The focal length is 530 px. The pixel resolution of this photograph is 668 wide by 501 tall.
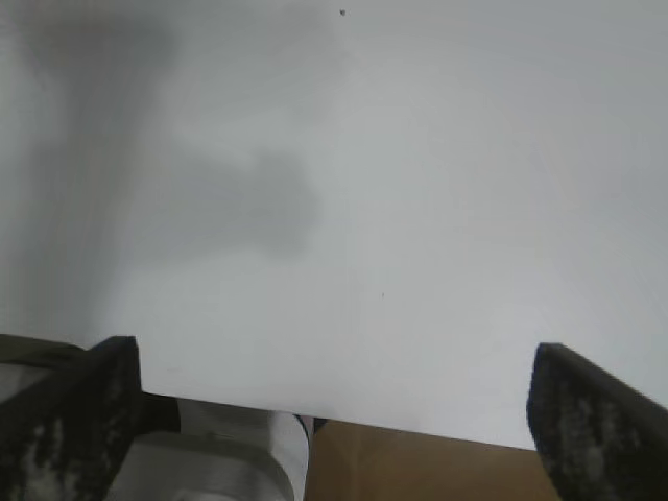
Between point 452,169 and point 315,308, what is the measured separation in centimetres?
11.6

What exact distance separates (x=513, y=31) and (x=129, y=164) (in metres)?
0.240

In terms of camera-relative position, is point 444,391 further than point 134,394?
Yes

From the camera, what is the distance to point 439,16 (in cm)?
31.9

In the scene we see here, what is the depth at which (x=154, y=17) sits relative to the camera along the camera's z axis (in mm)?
323

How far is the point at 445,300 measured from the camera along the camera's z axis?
1.033 feet

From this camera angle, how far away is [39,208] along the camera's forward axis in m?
0.323

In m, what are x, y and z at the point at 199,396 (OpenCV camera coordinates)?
(-0.081, 0.092, 0.316)

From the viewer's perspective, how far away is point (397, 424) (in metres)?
0.313

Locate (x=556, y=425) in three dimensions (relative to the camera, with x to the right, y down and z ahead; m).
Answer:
(0.045, 0.038, 0.110)

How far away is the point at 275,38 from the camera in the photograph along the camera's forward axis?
32.2cm

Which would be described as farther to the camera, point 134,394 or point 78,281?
point 78,281

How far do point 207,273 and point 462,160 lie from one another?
16.6 cm

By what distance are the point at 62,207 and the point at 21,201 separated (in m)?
0.025

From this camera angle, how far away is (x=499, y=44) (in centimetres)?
31.8

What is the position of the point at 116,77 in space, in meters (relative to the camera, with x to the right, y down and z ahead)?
(-0.133, -0.097, 0.324)

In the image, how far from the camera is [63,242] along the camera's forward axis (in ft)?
1.055

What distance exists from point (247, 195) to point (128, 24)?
0.125 metres

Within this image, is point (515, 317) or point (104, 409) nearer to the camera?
point (104, 409)

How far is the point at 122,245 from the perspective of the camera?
32.1 centimetres

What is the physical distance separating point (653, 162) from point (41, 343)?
14.78 inches
